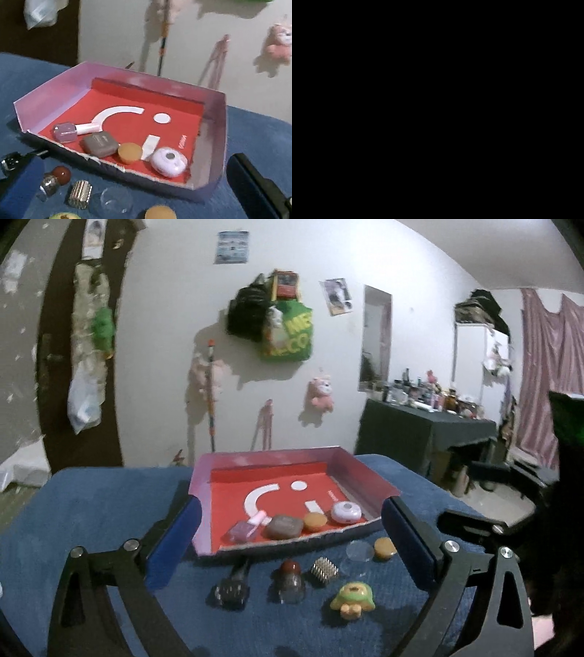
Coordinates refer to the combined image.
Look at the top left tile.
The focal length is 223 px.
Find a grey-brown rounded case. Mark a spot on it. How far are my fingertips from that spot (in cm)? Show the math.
Where the fingertips would meet: at (136, 152), depth ≈ 12.9 cm
Grey-brown rounded case: at (99, 143), depth ≈ 32.9 cm
Forward = object depth - fingertip depth = 32.9 - 12.9 = 20.0 cm
Right of the fingertips ≈ -5.4 cm
Down from the fingertips ≈ 4.3 cm
Distance = √(forward² + right² + down²) = √(20.0² + (-5.4)² + 4.3²) = 21.2 cm
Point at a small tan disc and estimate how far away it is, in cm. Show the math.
Location: (129, 151)
Edges: (118, 157), (141, 146)
Size in the image = √((141 - 118)² + (157 - 146)²) = 25 px
Real size ≈ 3.8 cm
Depth = focal length × real size / size in the image = 223 × 3.8 / 25 = 33.9 cm
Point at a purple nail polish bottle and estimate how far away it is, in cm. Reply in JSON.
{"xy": [66, 132], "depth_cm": 33.9}
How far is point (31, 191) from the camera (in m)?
0.090
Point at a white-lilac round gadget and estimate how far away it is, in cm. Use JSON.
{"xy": [169, 161], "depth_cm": 30.1}
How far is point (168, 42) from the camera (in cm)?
145.0
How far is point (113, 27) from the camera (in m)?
1.544
